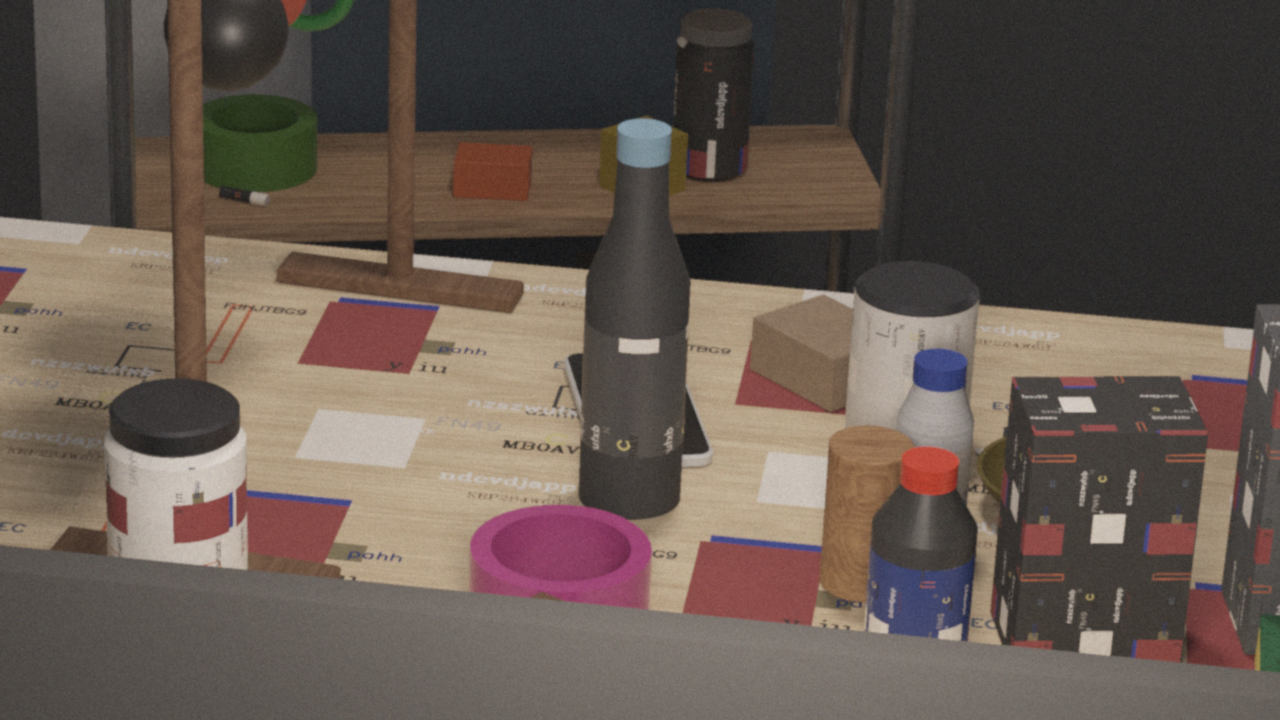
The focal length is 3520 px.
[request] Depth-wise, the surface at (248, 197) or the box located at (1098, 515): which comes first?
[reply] The box located at (1098, 515)
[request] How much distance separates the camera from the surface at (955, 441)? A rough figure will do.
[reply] Approximately 2.0 m
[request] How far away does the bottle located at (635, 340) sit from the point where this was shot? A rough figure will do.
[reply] Approximately 2.0 m
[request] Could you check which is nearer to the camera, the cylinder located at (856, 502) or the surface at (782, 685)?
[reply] The surface at (782, 685)
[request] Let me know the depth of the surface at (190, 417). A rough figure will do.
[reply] Approximately 1.8 m
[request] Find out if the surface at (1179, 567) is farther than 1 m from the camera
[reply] Yes
